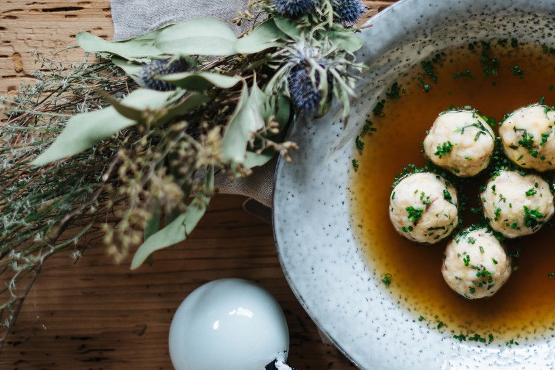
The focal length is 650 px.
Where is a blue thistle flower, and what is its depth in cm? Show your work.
Location: (306, 80)
Endpoints: (302, 44), (311, 114)
Size in the image = sqrt((311 - 302)**2 + (114 - 44)**2) = 71 px
True size ~ 4.0 cm
Depth = focal length * true size / size in the image = 650 * 4.0 / 71 = 36.6 cm
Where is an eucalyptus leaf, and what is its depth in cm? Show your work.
Location: (100, 124)
Endpoints: (32, 162), (169, 93)
Size in the image = sqrt((169 - 32)**2 + (162 - 93)**2) = 153 px
True size ~ 7.6 cm
Depth = focal length * true size / size in the image = 650 * 7.6 / 153 = 32.3 cm
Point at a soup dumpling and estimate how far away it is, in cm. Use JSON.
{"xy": [534, 137], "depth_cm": 39.8}
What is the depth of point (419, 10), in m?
0.398
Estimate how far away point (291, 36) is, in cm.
36.6
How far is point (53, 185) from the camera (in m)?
0.379
